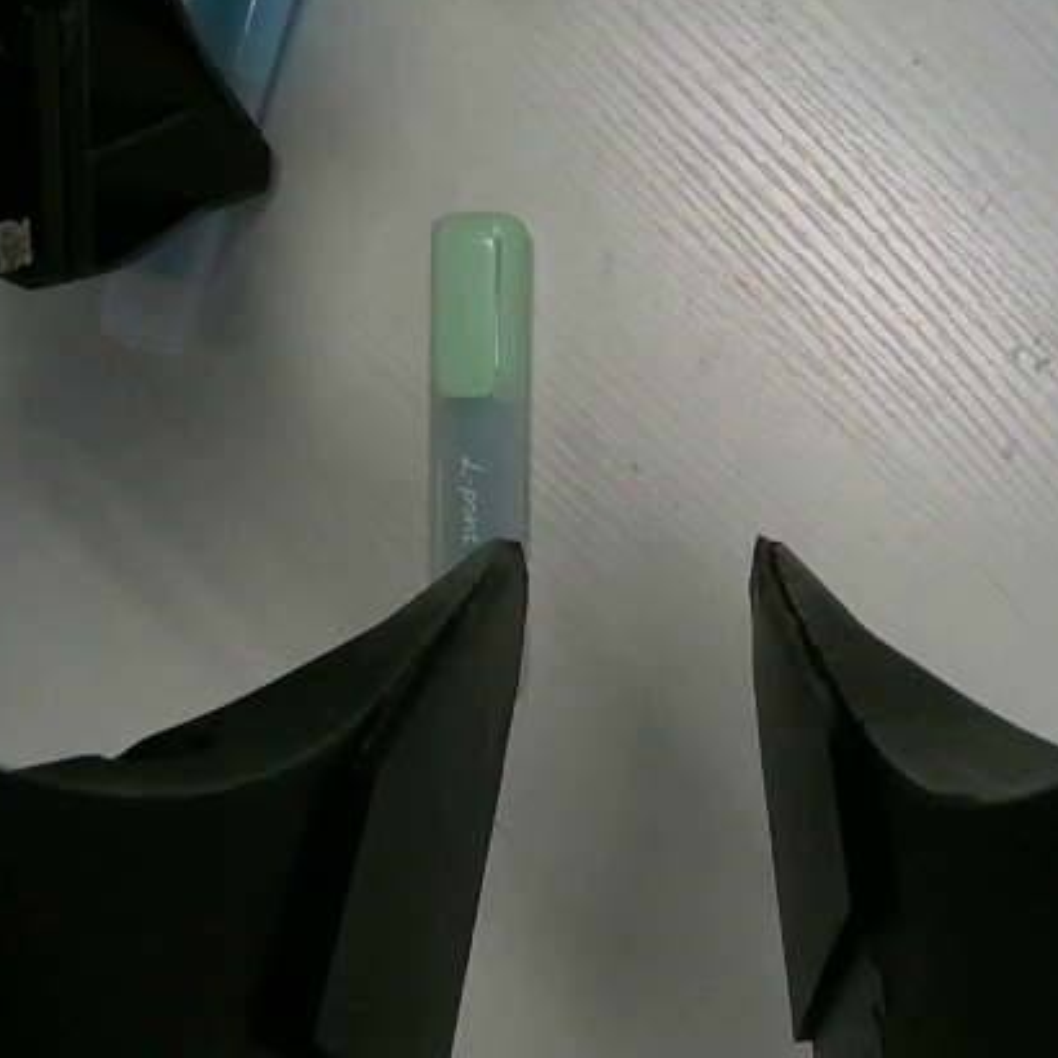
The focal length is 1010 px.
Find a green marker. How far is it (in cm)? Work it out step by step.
Position in the image: (481, 251)
Edges: (434, 394), (527, 394)
Size in the image = 527 - 434 = 93 px
Real size ~ 2.2 cm
Distance = focal length * real size / size in the image = 1010 * 2.2 / 93 = 23.9 cm
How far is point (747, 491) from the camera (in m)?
0.248
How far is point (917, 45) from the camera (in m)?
0.242
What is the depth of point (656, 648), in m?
0.252
